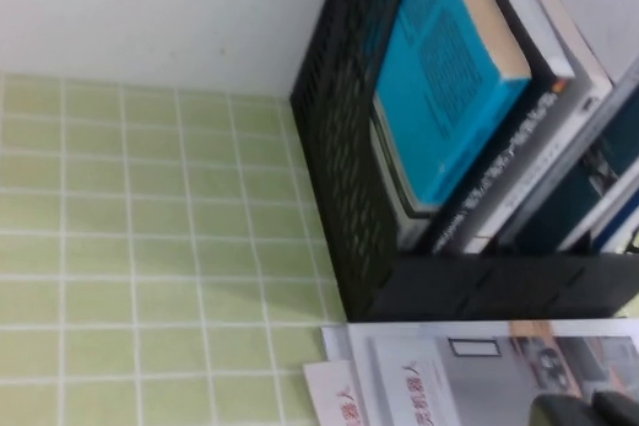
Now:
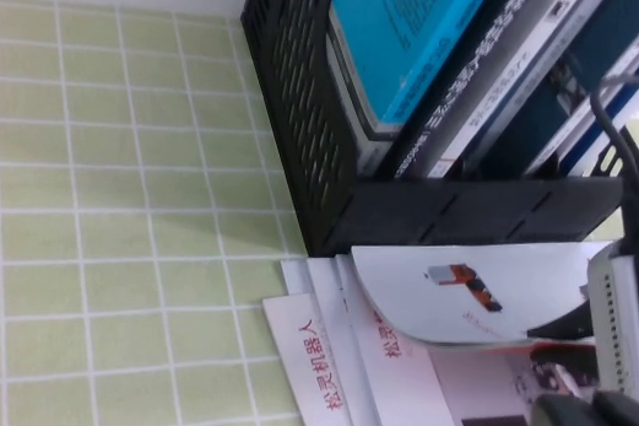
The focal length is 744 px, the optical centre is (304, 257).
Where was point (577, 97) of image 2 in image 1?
[608, 180]
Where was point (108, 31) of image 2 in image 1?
[167, 110]
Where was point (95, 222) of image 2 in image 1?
[149, 289]
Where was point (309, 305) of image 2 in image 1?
[348, 371]
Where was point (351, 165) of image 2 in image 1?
[391, 240]
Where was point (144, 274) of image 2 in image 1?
[192, 339]
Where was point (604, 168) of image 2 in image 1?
[637, 245]
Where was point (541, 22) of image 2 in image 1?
[573, 116]
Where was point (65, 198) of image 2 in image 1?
[123, 266]
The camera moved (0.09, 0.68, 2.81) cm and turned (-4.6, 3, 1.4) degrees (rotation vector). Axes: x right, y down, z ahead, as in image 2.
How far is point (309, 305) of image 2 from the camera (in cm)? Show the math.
Match in image 1: (348, 371)
Lens distortion: small
Corrected for the turn = (348, 371) rotated by (4.6, -3, -1.4) degrees = (311, 310)
Shift in y = 310 - 305 = 5 px, too small to triangulate
Depth ~ 53.0 cm
